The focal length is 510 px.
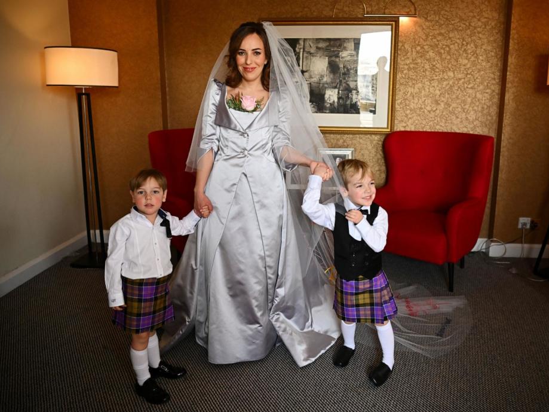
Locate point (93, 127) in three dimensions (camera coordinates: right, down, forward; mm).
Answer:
(-1713, -741, 4860)

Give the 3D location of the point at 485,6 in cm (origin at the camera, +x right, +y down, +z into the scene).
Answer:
(180, -171, 437)

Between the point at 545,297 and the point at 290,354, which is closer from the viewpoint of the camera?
the point at 290,354

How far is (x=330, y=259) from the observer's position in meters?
3.11

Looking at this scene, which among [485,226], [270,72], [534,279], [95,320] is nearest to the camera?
[270,72]

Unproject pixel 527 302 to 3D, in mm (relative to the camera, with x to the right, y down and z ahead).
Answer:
(1747, 669, 3537)

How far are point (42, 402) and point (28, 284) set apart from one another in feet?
5.77

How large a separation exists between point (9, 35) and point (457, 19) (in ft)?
11.9

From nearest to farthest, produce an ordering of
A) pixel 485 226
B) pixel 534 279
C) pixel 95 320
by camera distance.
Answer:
pixel 95 320, pixel 534 279, pixel 485 226

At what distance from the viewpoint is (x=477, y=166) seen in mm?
3971

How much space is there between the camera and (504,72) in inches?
173

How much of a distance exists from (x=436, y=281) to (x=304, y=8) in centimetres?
258

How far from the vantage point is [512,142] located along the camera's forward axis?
14.6ft

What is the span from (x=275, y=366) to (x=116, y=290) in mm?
986

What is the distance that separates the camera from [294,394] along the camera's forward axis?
2466 mm

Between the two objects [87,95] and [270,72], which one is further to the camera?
[87,95]

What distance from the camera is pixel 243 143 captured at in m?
2.68

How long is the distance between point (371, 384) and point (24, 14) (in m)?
3.73

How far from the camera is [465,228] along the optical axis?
3742 millimetres

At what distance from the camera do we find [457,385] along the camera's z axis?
251 centimetres

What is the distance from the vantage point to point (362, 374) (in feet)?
8.69

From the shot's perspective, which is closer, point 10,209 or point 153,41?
point 10,209

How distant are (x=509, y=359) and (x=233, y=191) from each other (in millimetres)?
1741
